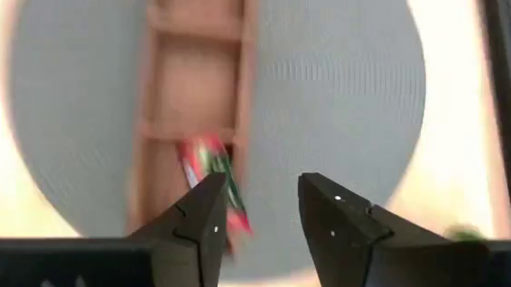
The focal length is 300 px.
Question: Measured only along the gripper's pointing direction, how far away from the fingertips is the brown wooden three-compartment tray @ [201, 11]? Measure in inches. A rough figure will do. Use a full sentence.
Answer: The brown wooden three-compartment tray @ [201, 11] lies ahead of the gripper tips, along the gripper axis, by 7 in.

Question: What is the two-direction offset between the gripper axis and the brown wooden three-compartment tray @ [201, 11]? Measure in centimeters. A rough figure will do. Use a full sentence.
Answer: In the gripper's own frame, pointing the fingers straight at the brown wooden three-compartment tray @ [201, 11] calls for a shift of 4 cm left and 6 cm up.

